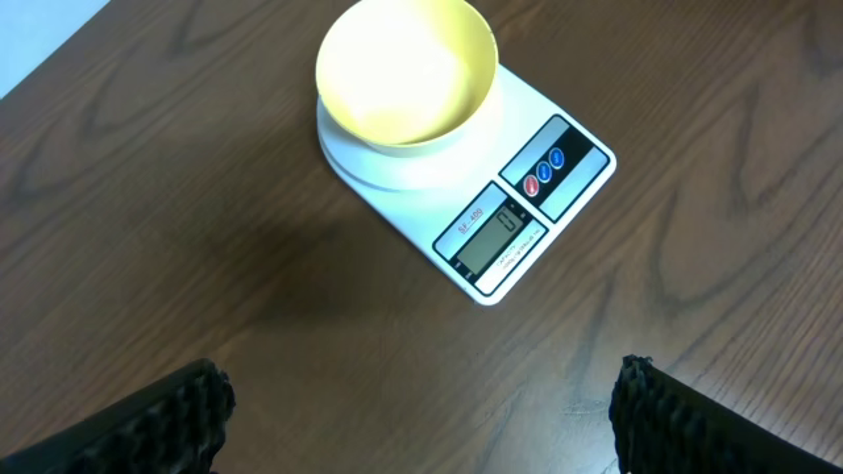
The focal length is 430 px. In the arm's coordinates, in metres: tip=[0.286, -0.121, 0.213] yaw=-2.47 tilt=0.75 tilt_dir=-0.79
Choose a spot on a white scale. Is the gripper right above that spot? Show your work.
White scale: at (481, 198)
Where the gripper would land: (455, 373)
Gap right in the picture: about 0.021 m
Gap up in the picture: about 0.123 m
Picture right, in the arm's axes = (cos(yaw), sin(yaw)) = (cos(-2.47), sin(-2.47)) = (-0.783, -0.622)
Picture up, in the arm's axes = (-sin(yaw), cos(yaw)) = (0.622, -0.783)
Move = gap right * picture right + gap up * picture up = 0.021 * (-0.783, -0.622) + 0.123 * (0.622, -0.783) = (0.060, -0.109) m
Target = tip + move = (0.286, -0.121) + (0.060, -0.109) = (0.346, -0.230) m
Length of the move = sqrt(0.060^2 + (-0.109)^2) = 0.124 m
Lined up (within 0.02 m)? 0.124 >= 0.02, so no
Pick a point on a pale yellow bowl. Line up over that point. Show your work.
Pale yellow bowl: at (408, 52)
Where the gripper would land: (455, 373)
Gap right in the picture: about -0.030 m
Gap up in the picture: about 0.229 m
Picture right, in the arm's axes = (cos(yaw), sin(yaw)) = (cos(-2.47), sin(-2.47)) = (-0.783, -0.622)
Picture up, in the arm's axes = (-sin(yaw), cos(yaw)) = (0.622, -0.783)
Move = gap right * picture right + gap up * picture up = -0.030 * (-0.783, -0.622) + 0.229 * (0.622, -0.783) = (0.166, -0.161) m
Target = tip + move = (0.286, -0.121) + (0.166, -0.161) = (0.452, -0.282) m
Length of the move = sqrt(0.166^2 + (-0.161)^2) = 0.231 m
Already lined up (within 0.02 m)? 0.231 >= 0.02, so no
